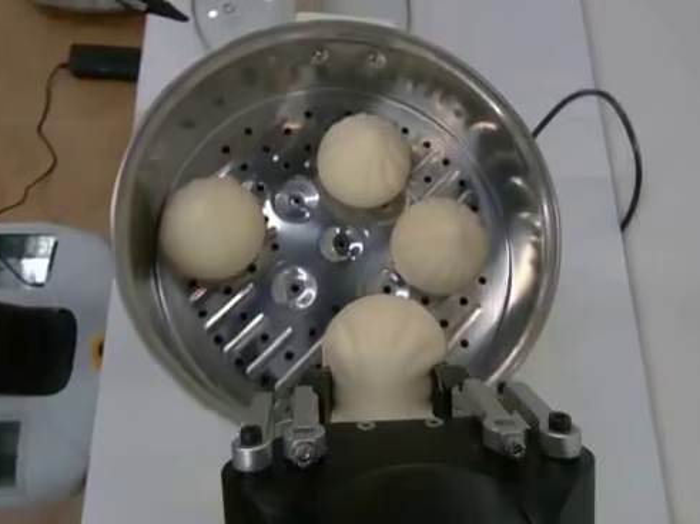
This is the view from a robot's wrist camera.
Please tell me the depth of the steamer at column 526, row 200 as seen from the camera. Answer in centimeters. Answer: Its depth is about 32.7 centimeters.
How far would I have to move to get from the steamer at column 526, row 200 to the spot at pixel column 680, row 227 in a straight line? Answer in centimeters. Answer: Close to 37.2 centimeters.
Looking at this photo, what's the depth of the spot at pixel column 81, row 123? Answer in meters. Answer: 1.364 meters from the camera.
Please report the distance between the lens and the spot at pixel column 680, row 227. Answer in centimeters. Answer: Depth: 56.8 centimeters.
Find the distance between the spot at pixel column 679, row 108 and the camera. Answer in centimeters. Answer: 62.2 centimeters.
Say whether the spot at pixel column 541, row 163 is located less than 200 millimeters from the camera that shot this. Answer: No.
